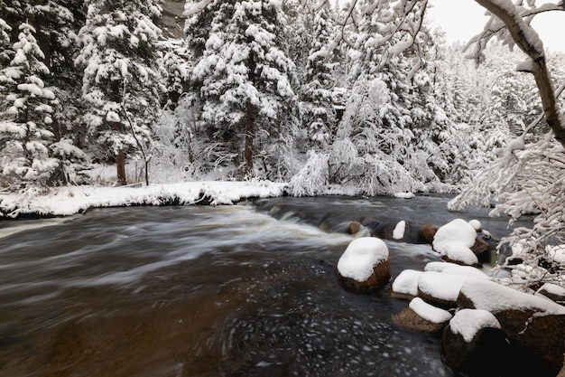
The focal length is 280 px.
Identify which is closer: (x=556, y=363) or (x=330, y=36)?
(x=556, y=363)

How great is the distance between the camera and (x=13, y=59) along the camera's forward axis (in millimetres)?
9727

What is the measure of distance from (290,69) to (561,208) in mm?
14322

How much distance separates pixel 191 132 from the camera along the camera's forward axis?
17438 millimetres

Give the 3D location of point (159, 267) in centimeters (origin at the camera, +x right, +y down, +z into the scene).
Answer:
(-234, 149, 524)

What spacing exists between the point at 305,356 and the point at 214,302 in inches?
61.7

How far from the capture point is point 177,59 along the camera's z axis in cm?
1906

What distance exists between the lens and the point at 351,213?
901cm

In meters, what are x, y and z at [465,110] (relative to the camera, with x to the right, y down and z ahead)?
(18.87, -8.02, 28.50)

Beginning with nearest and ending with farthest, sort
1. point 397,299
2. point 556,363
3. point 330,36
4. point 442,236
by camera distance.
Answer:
1. point 556,363
2. point 397,299
3. point 442,236
4. point 330,36

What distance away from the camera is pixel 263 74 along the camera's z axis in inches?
544

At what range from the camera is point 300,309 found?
3691 mm

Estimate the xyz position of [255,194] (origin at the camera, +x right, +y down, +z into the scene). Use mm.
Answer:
(-1212, 288, 12562)

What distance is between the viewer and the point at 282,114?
15438 millimetres

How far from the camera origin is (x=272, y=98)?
1428cm

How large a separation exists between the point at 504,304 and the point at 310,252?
147 inches

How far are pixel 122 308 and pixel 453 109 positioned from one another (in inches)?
986

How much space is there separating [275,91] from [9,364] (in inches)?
545

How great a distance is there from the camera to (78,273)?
4957 mm

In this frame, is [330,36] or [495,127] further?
[495,127]

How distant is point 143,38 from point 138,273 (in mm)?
11207

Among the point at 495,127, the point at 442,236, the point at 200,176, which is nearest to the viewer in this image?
the point at 442,236

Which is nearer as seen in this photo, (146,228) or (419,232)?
(419,232)
